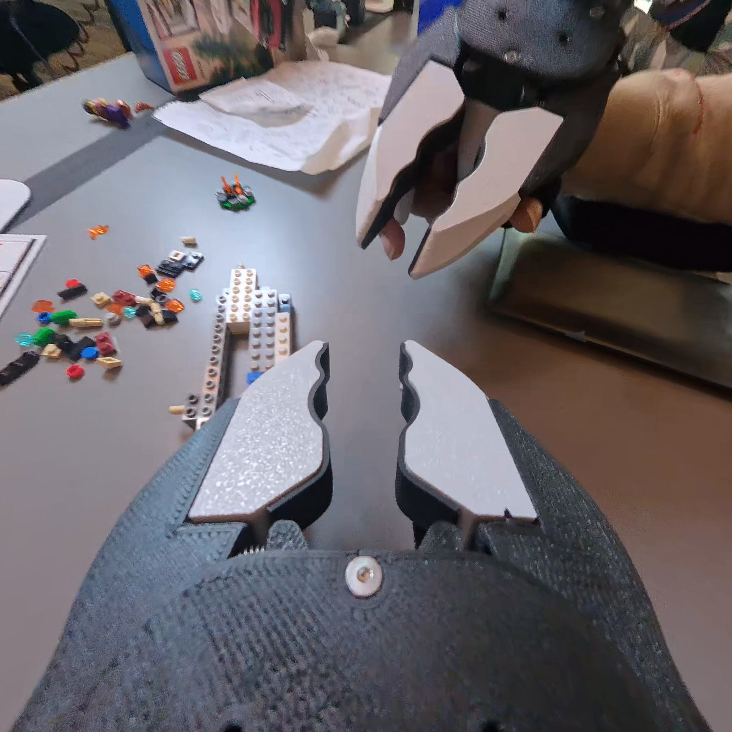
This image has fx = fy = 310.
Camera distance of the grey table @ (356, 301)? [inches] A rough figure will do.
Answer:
The camera is 9 inches from the grey table @ (356, 301).
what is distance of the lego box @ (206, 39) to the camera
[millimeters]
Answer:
About 375 millimeters from the camera.
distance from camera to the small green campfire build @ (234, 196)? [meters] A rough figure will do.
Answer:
I'd say 0.28 meters.
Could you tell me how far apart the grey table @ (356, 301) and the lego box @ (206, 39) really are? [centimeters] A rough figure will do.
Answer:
roughly 42 centimeters
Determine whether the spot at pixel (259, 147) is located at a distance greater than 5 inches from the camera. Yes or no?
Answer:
Yes
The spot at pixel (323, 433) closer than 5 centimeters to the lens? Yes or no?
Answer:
No
